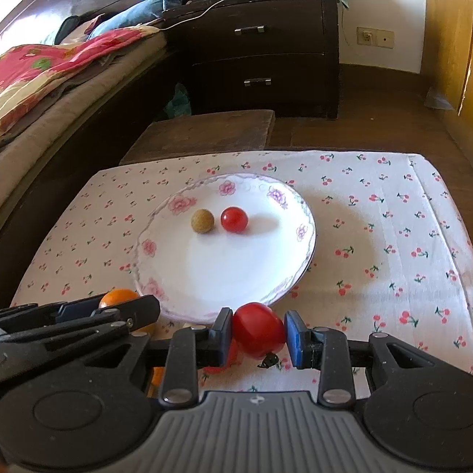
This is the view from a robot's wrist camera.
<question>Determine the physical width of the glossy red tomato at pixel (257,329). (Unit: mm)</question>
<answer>24 millimeters.</answer>
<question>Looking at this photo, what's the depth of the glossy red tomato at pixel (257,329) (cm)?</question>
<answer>12.7 centimeters.</answer>
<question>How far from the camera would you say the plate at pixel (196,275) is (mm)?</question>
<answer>268 millimeters.</answer>
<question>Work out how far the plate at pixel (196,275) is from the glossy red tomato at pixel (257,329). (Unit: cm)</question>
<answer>15.4 centimeters.</answer>
